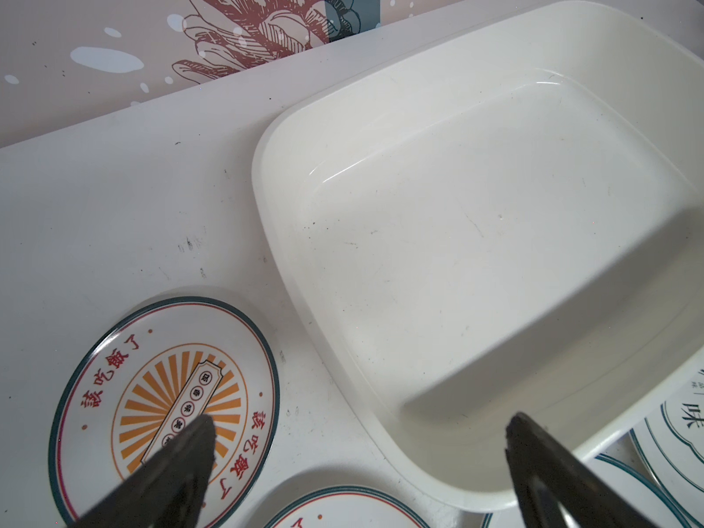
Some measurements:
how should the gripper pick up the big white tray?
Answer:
grip it by the raised rim and keep it level as it lifts.
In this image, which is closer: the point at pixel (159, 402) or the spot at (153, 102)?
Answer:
The point at pixel (159, 402).
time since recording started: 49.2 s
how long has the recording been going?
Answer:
49.2 s
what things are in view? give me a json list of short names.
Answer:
["white tray", "round patterned plates", "white surface", "pink patterned backdrop", "dark gripper fingers"]
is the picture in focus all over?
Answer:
no, the tray and plates look fairly sharp, but the dark gripper tips at the bottom are blurry.
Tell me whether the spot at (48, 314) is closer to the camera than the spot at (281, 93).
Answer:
Yes.
